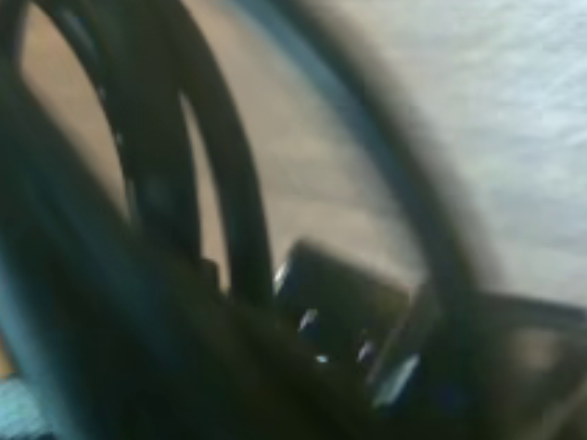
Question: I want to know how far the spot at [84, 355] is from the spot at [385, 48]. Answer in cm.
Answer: Around 21.6 cm, point to point.

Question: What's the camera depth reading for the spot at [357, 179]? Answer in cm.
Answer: Depth: 29.4 cm.

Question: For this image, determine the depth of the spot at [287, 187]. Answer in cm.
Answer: Roughly 31.8 cm.

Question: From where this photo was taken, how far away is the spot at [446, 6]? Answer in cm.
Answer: 27.7 cm from the camera.

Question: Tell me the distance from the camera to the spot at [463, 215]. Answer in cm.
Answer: Looks like 26.5 cm.

